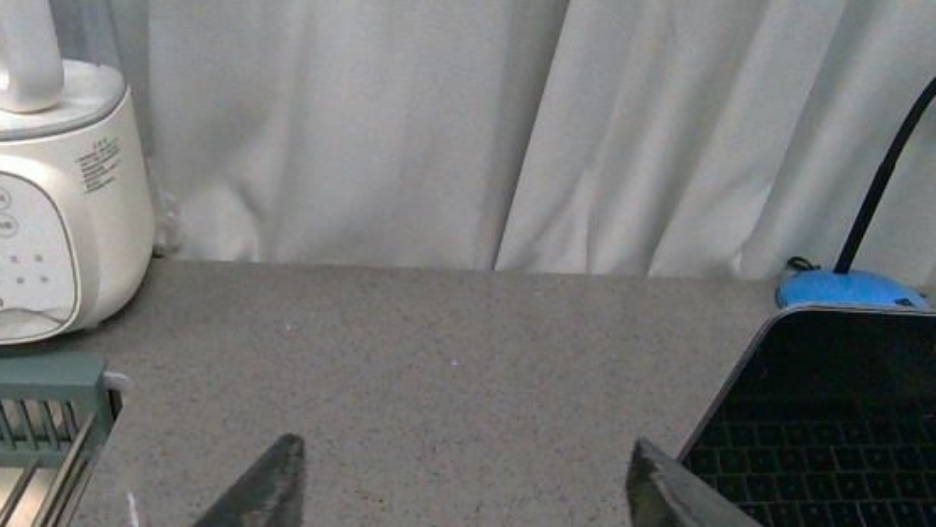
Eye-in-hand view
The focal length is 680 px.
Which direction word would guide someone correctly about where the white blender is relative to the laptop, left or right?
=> left
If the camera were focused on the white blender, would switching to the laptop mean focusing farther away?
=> no
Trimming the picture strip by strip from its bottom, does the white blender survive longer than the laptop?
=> yes
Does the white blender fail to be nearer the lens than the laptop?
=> yes
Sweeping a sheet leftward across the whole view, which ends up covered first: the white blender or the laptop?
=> the laptop
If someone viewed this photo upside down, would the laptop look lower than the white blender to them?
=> no
